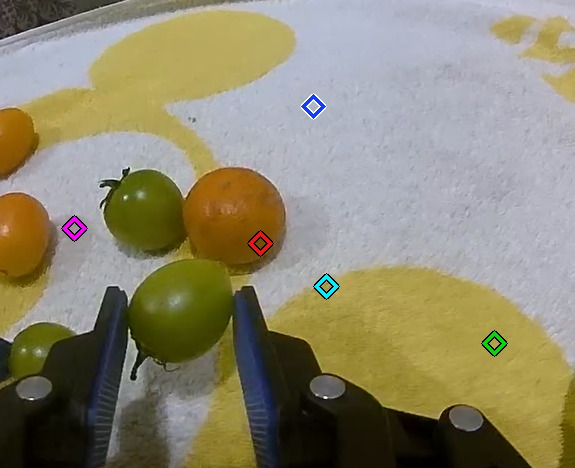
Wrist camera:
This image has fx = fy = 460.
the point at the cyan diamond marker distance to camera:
172mm.
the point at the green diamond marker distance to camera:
145mm.
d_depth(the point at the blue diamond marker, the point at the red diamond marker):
66mm.
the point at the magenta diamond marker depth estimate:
205mm.
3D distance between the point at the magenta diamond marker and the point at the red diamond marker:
98mm.
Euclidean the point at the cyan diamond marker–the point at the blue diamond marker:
108mm.
